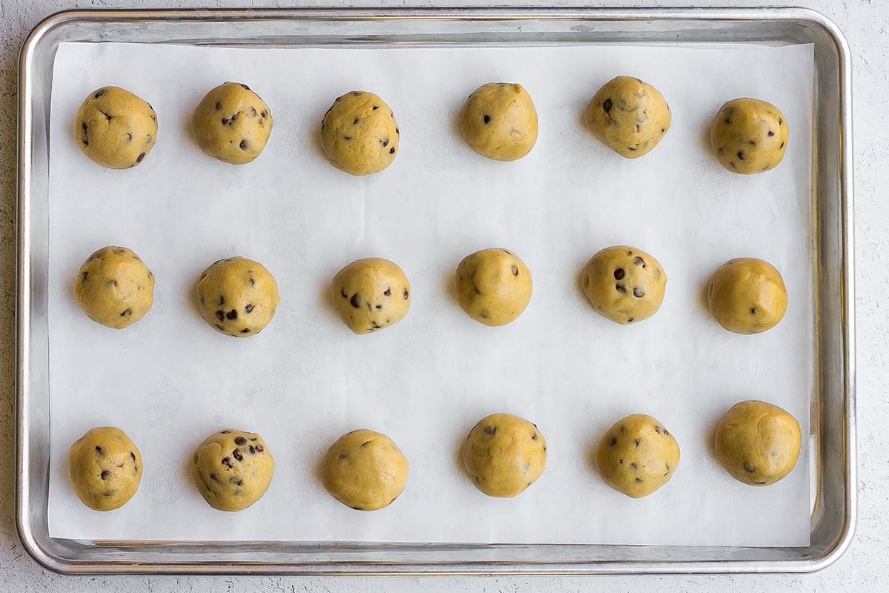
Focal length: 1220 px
The estimated distance from the parchment paper located at <433, 337> to the cookie dough ball located at <757, 442> is 181 millimetres.
In the real scene, pixel <696, 356> and the metal baking sheet rim located at <240, 562> are separated by 270 millimetres, point to point.
The estimated depth of the cookie dough ball located at <757, 442> from the camera is 640 millimetres.
In camera coordinates, the metal baking sheet rim has a depth of 649 millimetres.
Pixel <373, 272> lies at a distance from pixel <76, 499> of about 202 millimetres.
The distance between the lens and the parchment paper is 663 millimetres.
Looking through the camera, pixel <373, 272> is about 642 millimetres away.
